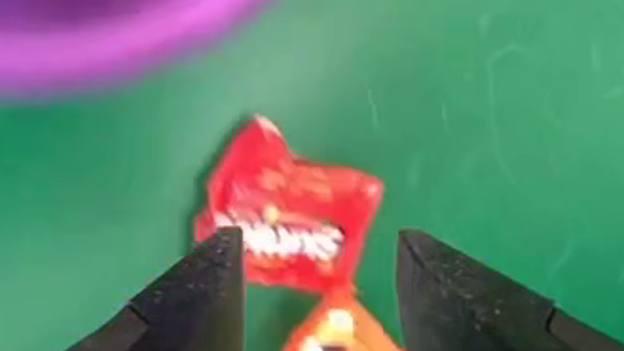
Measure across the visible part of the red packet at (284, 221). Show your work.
True size: about 6.0 cm
Edges: (252, 281), (315, 164)
Apparent size = sqrt((315 - 252)^2 + (281 - 164)^2) = 133 px
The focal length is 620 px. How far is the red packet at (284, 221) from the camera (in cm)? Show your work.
Depth = focal length * true size / apparent size = 620 * 6.0 / 133 = 28.0 cm
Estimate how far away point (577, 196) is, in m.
0.331
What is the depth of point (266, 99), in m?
0.272
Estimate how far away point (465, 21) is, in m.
0.297
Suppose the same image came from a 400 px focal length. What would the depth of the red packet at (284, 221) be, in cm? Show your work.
Depth = focal length * true size / apparent size = 400 * 6.0 / 133 = 18.0 cm
